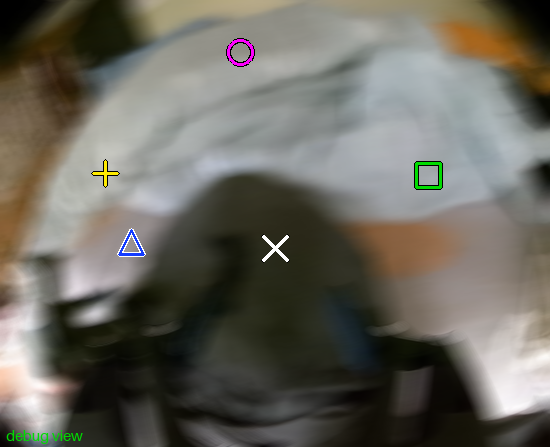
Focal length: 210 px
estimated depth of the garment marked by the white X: 182 mm
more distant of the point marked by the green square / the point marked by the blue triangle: the point marked by the blue triangle
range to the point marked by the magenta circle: 279 mm
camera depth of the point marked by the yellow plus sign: 346 mm
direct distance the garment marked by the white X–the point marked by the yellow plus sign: 438 mm
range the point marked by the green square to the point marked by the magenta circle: 365 mm
